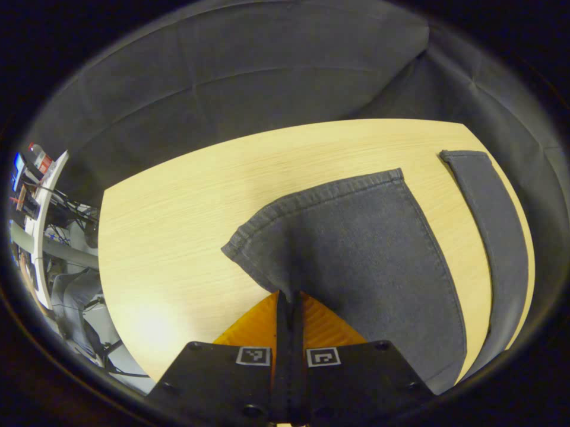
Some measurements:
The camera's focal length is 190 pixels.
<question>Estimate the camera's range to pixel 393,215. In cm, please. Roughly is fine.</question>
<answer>I'd estimate 16 cm.</answer>
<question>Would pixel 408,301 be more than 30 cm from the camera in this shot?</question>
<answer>no</answer>
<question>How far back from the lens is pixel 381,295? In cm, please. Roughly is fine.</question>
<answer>It's roughly 13 cm from the lens.</answer>
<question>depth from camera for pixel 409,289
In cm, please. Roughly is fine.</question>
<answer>About 13 cm.</answer>
